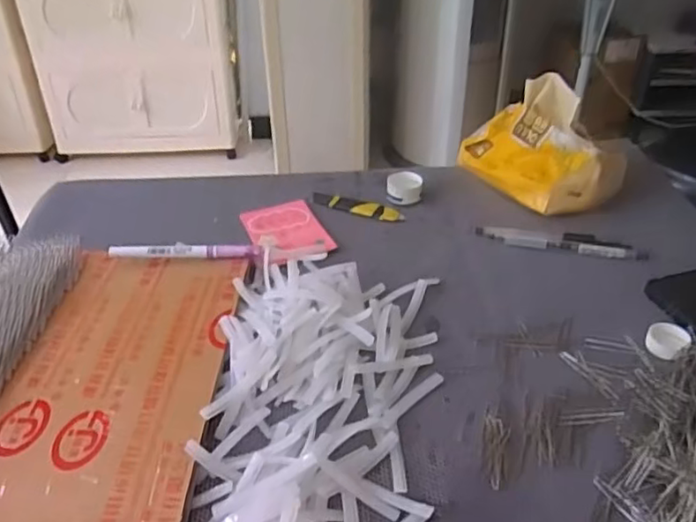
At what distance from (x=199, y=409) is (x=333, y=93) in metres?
1.604

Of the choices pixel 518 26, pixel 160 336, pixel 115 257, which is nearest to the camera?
pixel 160 336

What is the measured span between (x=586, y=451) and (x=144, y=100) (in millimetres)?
2211

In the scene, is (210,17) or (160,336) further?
(210,17)

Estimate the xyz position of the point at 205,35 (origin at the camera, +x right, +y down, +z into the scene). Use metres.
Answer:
(-0.496, -0.782, 2.190)

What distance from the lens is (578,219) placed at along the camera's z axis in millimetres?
625

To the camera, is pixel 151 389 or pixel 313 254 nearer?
pixel 151 389

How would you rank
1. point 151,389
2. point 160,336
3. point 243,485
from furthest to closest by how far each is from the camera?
point 160,336 > point 151,389 > point 243,485

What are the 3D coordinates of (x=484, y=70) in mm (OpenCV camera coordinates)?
(440, -615, 2032)

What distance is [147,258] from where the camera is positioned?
571 millimetres

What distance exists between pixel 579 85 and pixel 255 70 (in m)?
1.163

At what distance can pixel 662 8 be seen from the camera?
2.242 meters

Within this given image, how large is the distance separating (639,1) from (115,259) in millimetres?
2294

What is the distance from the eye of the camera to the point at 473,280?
55.9cm

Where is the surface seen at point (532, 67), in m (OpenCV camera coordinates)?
(0.775, -0.814, 2.652)

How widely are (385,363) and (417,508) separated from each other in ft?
0.392

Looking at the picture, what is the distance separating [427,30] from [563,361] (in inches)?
70.48

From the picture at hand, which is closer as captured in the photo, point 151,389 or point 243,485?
point 243,485

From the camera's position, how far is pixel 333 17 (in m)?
1.801

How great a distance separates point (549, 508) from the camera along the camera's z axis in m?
0.377

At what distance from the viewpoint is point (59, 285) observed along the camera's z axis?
542 mm

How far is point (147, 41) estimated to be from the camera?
2183mm

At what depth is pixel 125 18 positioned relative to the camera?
2135 millimetres
